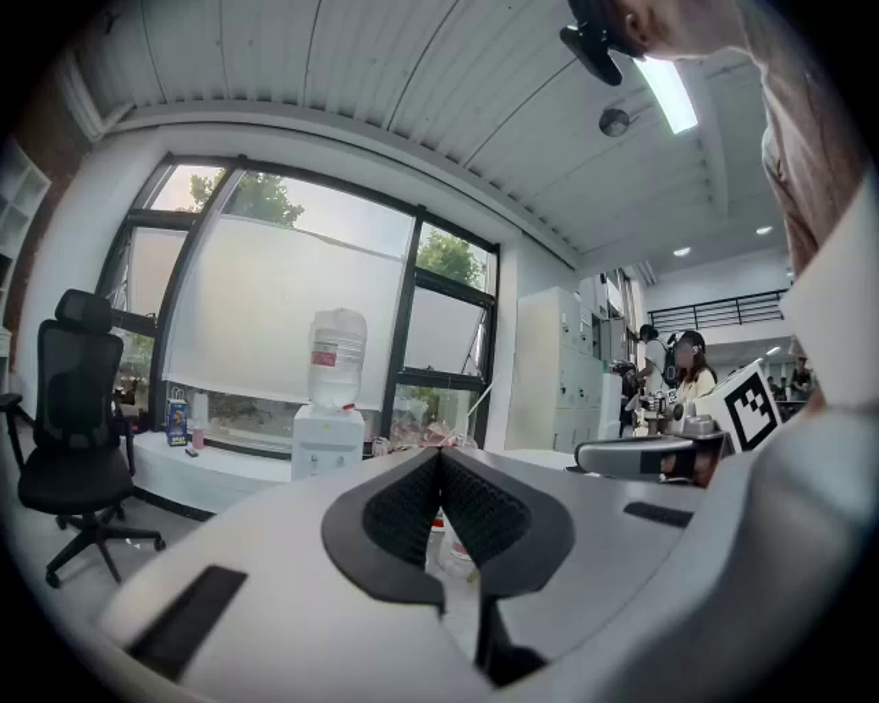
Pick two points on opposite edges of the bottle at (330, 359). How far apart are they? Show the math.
True size ≈ 23.1 cm
Endpoints: (311, 359), (363, 359)
Size in the image = 363 - 311 = 52 px
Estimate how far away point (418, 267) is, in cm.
167.9
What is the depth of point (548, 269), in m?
2.103
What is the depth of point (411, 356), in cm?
163.8
